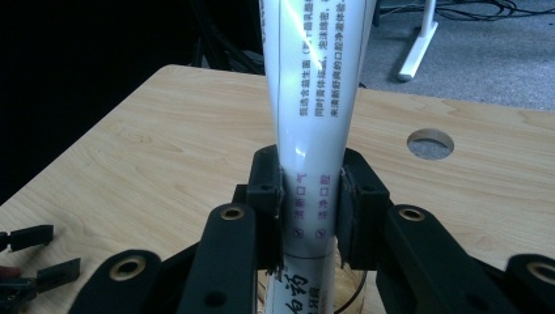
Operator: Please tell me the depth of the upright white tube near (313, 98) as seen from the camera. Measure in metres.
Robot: 0.077 m
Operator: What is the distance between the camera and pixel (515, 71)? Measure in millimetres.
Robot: 1152 mm
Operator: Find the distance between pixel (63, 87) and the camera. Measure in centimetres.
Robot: 95.5 cm
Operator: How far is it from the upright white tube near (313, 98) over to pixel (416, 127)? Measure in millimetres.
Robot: 322 mm
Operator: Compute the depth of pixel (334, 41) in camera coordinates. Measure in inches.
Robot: 2.8 in
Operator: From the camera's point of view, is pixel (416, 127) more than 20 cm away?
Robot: yes
